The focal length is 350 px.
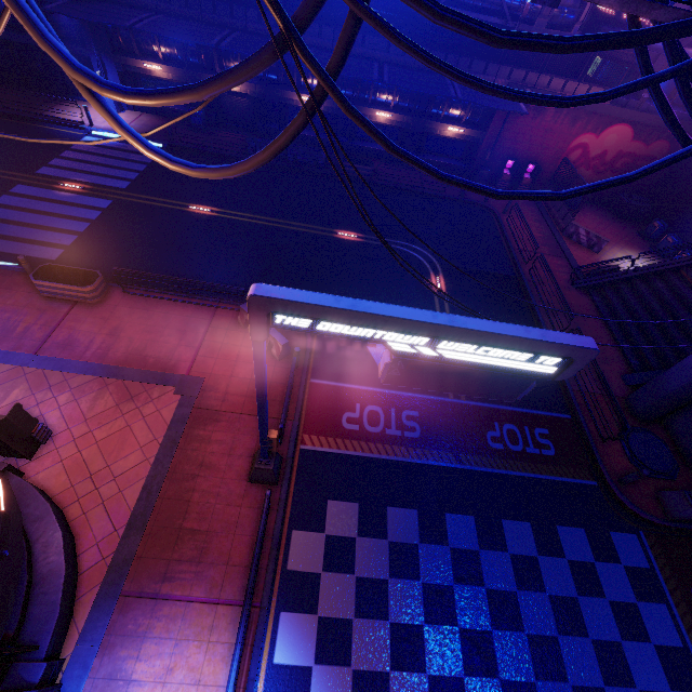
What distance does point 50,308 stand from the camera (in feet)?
42.0

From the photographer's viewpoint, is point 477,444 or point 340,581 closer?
point 340,581

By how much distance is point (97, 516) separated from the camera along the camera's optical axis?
901 cm

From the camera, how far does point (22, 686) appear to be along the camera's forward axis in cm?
647

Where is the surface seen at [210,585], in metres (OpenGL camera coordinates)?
(-3.33, -5.87, -8.48)

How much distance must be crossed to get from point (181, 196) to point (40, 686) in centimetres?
1951

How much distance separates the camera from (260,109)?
2422cm

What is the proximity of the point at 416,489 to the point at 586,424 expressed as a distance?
763cm

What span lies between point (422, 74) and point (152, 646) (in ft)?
90.6

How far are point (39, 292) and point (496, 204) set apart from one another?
25876 millimetres

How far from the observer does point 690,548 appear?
36.7ft

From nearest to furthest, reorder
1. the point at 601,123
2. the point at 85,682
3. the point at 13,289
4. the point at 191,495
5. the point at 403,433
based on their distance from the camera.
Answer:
the point at 85,682 → the point at 191,495 → the point at 403,433 → the point at 13,289 → the point at 601,123

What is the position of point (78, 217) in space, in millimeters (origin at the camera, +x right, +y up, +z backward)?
(-12774, 6116, -16516)

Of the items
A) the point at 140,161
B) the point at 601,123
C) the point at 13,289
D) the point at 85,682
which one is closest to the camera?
the point at 85,682

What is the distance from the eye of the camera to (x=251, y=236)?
17766 millimetres

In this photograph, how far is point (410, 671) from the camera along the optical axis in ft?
27.0

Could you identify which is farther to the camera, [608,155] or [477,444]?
[608,155]

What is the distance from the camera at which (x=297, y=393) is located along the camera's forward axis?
12242mm

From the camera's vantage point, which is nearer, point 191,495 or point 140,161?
point 191,495

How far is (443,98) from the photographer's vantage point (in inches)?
897

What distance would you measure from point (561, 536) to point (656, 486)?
181 inches

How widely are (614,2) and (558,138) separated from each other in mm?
24978

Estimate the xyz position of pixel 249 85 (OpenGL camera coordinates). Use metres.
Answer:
(-6.32, 16.99, -22.61)
